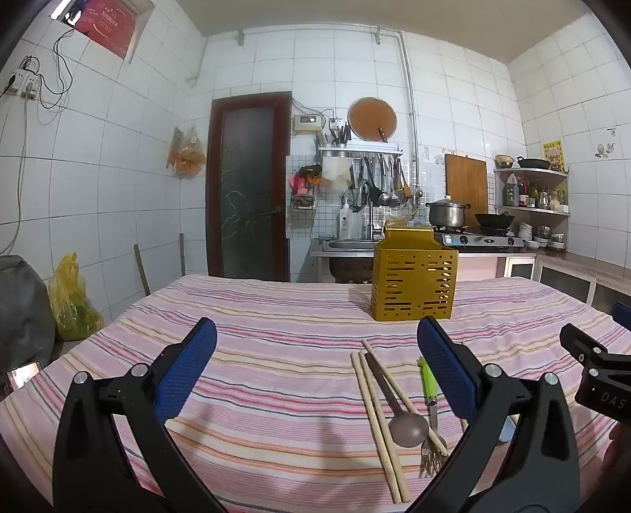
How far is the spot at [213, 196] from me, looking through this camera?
1731 millimeters
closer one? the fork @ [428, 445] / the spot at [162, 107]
The fork @ [428, 445]
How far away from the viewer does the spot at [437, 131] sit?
1605 millimeters
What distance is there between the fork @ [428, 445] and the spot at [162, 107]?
2048 millimeters
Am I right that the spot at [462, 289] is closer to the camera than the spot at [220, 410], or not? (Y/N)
N
